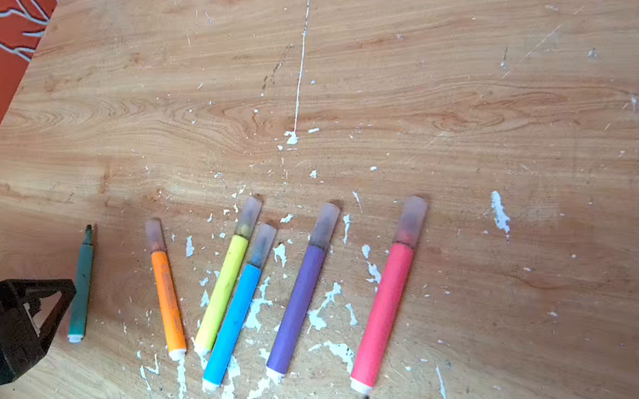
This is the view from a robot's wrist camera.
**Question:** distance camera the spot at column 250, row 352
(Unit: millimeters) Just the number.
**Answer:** 284

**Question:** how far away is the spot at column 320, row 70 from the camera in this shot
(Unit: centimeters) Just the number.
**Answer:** 37

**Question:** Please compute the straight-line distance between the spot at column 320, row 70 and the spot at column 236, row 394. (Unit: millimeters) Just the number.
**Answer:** 288

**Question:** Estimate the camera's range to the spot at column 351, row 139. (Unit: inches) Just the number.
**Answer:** 13

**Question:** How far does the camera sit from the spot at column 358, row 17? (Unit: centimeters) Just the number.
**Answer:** 39

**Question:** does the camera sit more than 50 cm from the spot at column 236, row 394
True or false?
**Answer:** False

